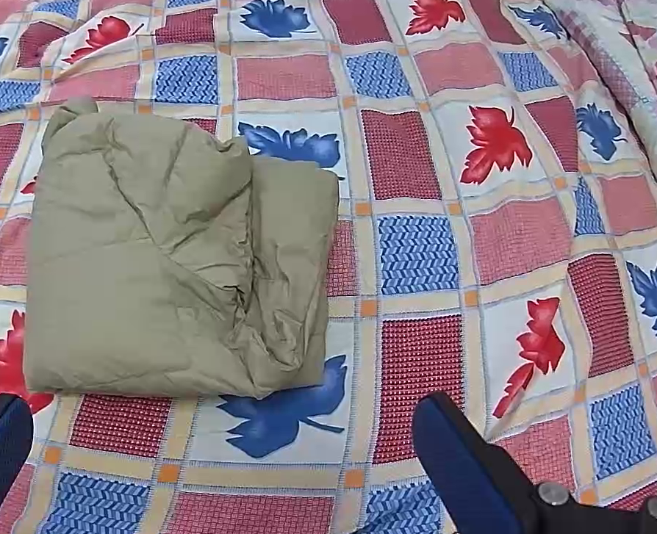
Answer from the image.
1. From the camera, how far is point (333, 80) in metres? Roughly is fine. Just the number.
0.64
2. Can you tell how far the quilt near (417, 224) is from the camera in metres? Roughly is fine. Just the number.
0.54
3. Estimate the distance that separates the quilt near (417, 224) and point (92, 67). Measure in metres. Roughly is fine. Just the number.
0.54
